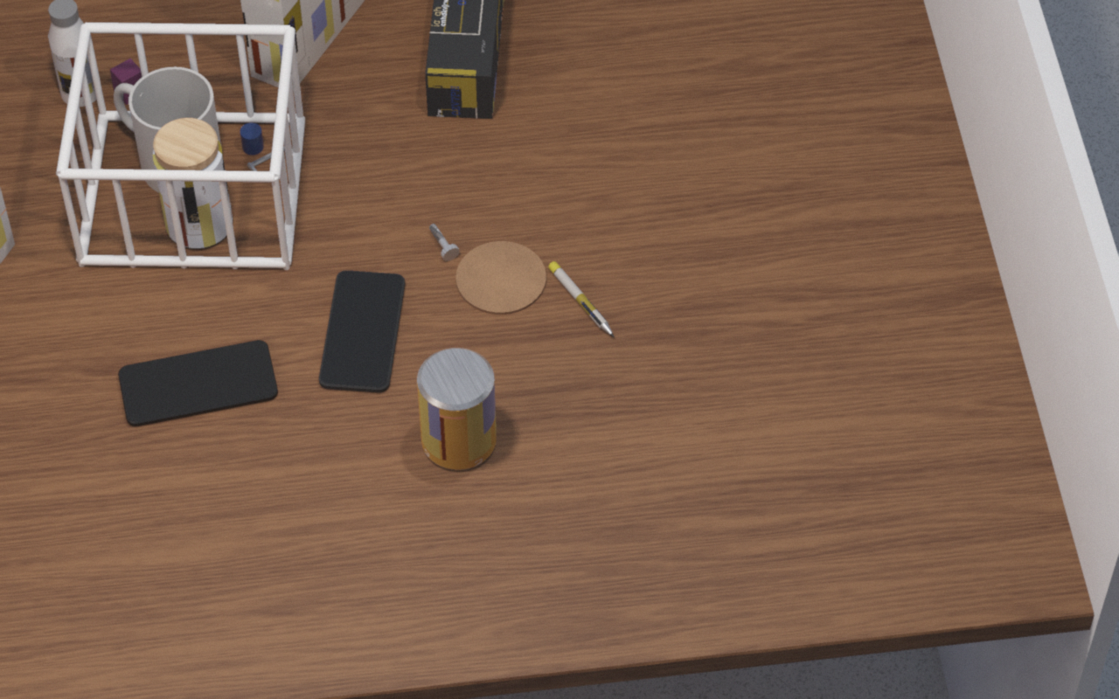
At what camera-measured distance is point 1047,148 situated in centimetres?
260.6

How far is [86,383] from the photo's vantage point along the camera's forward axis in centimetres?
276.9

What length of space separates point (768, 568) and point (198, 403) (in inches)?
23.24

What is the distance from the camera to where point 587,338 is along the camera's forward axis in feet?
9.190

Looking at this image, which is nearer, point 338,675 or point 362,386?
point 338,675

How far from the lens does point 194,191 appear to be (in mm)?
2790

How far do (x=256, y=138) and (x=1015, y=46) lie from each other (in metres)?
0.805

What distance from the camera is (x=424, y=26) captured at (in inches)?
120.30

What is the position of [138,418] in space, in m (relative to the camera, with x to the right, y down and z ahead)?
(-0.417, 0.069, 2.733)

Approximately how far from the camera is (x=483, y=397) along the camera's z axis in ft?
8.617

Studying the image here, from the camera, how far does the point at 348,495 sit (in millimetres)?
2688

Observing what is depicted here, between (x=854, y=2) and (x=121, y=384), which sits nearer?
(x=121, y=384)

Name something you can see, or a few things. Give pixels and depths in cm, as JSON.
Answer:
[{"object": "bolt", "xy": [448, 248], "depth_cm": 284.6}, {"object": "coaster", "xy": [501, 278], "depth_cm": 284.2}]

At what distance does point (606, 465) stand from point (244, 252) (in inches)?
18.07

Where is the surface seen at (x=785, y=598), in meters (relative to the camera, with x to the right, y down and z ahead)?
(0.215, 0.236, 2.619)

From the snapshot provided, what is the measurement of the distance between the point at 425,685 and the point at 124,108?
749 millimetres

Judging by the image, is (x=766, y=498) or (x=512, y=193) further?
(x=512, y=193)

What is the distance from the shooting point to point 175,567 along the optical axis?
8.662 feet
